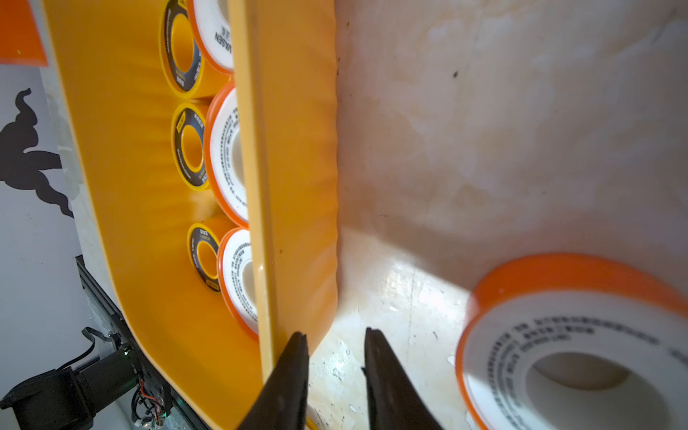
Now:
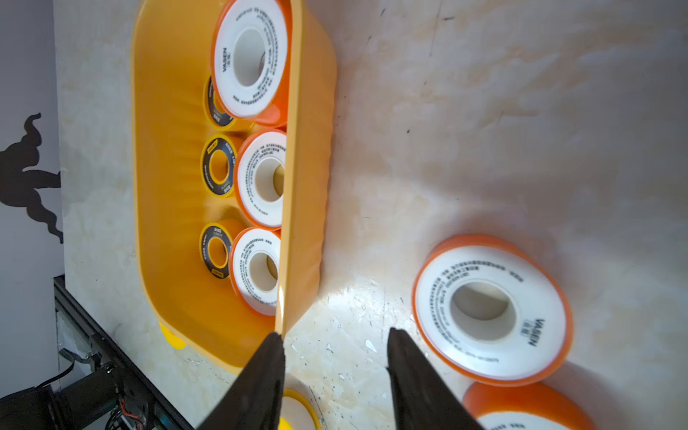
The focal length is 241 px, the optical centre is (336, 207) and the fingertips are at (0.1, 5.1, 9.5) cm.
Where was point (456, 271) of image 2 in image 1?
[544, 328]
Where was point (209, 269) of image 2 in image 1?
[203, 279]
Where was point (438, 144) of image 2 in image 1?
[512, 93]
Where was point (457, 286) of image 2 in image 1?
[544, 353]
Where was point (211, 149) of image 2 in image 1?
[180, 125]
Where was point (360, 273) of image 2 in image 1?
[375, 292]
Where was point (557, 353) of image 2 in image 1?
out of view
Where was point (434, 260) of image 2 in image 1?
[503, 303]
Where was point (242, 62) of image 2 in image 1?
out of view
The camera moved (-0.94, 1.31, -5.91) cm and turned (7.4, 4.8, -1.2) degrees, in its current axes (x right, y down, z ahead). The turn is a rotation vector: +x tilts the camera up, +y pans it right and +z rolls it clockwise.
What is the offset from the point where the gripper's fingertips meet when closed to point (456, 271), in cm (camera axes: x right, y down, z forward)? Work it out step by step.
In image 1: (544, 328)
Lens distortion: small
Corrected for the turn = (544, 328) rotated by (-7.4, -4.8, 1.2) degrees = (522, 364)
Parallax in y = 364 - 271 = 93 px
Pixels from centre = 364 - 207 = 157 px
Depth = (focal length * move down - pixels from centre * move ahead) / parallax = (241 * 1.31 - 157 * (-5.91)) / 93 = (315.71 - (-927.87)) / 93 = 1243.58 / 93 = 13.4 cm
Right of the camera: about 6.6 cm
Down from the camera: about 3.3 cm
Offset = (right, down, depth) - fingertips = (6.6, 3.3, 13.4) - (0.1, 5.1, 9.5) = (6.5, -1.8, 3.9) cm
Would closing now pinch that exact spot? no
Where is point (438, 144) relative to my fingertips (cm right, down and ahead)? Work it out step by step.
In image 1: (512, 93)
Lens distortion: small
Corrected for the turn = (512, 93) rotated by (-7.4, -4.8, 1.2) degrees = (477, 137)
Parallax in x = 477 - 438 = 39 px
Pixels from centre = 477 - 336 = 141 px
Depth = (focal length * move right - pixels from centre * move ahead) / parallax = (241 * (-0.94) - 141 * (-5.91)) / 39 = (-226.54 - (-833.31)) / 39 = 606.77 / 39 = 15.6 cm
Right of the camera: about 6.6 cm
Down from the camera: about -3.8 cm
Offset = (right, down, depth) - fingertips = (6.6, -3.8, 15.6) - (0.1, 5.1, 9.5) = (6.5, -8.9, 6.1) cm
Would closing now pinch that exact spot? no
